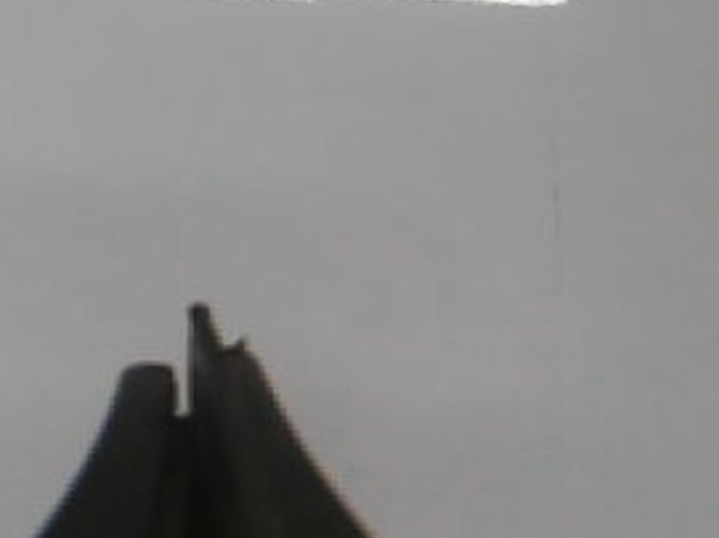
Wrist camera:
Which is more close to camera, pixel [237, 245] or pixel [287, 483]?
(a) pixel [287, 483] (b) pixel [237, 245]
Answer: a
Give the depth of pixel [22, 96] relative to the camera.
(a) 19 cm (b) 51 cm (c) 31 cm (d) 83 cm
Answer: c
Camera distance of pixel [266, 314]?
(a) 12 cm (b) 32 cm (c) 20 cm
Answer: b
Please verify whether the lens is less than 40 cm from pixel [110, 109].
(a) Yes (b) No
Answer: a
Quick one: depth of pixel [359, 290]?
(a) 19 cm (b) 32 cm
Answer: b
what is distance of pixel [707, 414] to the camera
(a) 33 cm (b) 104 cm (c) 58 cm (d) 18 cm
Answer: a
